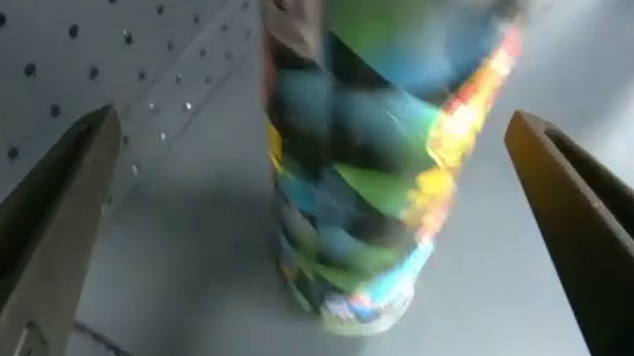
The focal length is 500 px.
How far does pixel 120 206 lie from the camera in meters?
0.282

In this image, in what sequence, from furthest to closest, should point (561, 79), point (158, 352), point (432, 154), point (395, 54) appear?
point (561, 79)
point (158, 352)
point (432, 154)
point (395, 54)

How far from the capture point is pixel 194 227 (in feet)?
0.908

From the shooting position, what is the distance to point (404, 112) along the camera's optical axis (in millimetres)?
119

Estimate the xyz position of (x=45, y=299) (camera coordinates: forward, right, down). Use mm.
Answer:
(83, -46, 20)

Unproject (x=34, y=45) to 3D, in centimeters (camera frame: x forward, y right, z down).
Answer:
(18.8, -11.1, -5.2)

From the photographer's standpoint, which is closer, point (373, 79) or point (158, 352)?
point (373, 79)

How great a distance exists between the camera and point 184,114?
0.305m

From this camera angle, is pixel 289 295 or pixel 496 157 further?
pixel 496 157

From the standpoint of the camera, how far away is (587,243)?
0.328ft

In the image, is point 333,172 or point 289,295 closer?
point 333,172

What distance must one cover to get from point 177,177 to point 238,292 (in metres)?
0.080

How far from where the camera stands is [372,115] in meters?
0.121

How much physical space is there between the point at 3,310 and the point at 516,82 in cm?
32.7

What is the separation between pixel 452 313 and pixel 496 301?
2.3cm

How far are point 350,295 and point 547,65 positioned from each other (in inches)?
8.97

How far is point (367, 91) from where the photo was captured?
0.115 meters

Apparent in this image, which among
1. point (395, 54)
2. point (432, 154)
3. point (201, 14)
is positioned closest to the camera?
point (395, 54)

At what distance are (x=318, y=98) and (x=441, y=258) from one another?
0.559 ft

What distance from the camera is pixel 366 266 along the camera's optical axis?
0.614 ft

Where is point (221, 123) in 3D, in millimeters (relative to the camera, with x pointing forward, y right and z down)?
(317, -60, -34)

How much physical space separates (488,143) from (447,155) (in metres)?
0.183

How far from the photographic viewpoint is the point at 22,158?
0.676 feet
